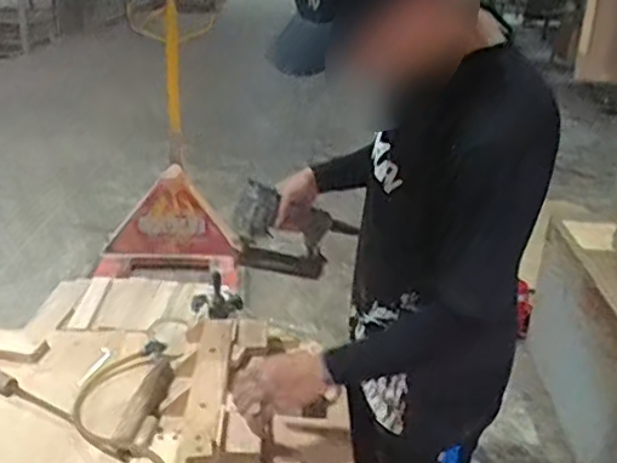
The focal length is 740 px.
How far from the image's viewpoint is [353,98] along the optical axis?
4.430ft

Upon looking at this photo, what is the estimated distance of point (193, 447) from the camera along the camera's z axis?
1.092m

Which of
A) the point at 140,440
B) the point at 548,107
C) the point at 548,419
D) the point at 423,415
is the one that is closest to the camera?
the point at 548,107

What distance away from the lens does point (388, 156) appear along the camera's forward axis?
4.062ft

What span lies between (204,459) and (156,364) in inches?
14.42

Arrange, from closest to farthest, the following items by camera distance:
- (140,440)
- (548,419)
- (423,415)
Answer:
(140,440), (423,415), (548,419)

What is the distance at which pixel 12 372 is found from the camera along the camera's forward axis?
1.386 m

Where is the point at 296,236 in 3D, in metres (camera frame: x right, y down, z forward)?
(-0.025, 0.011, 1.541)

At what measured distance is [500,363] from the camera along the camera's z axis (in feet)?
4.294

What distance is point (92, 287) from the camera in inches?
100.94

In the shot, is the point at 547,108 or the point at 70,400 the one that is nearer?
the point at 547,108

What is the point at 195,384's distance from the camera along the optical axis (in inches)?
49.74

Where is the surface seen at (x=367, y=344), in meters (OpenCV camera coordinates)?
(0.103, 0.197, 1.287)

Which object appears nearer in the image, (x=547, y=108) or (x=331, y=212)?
(x=547, y=108)

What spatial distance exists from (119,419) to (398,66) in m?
0.833

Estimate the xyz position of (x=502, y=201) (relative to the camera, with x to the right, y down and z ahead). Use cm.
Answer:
(36.3, -5.6, 139.6)

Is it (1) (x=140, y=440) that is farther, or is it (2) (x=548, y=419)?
(2) (x=548, y=419)

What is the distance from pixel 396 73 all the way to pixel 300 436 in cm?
71.3

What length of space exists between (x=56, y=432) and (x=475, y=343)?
735mm

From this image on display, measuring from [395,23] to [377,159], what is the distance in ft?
0.841

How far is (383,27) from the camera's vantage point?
1365 millimetres

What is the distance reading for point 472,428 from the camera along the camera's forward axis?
4.352 feet

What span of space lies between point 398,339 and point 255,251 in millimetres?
381
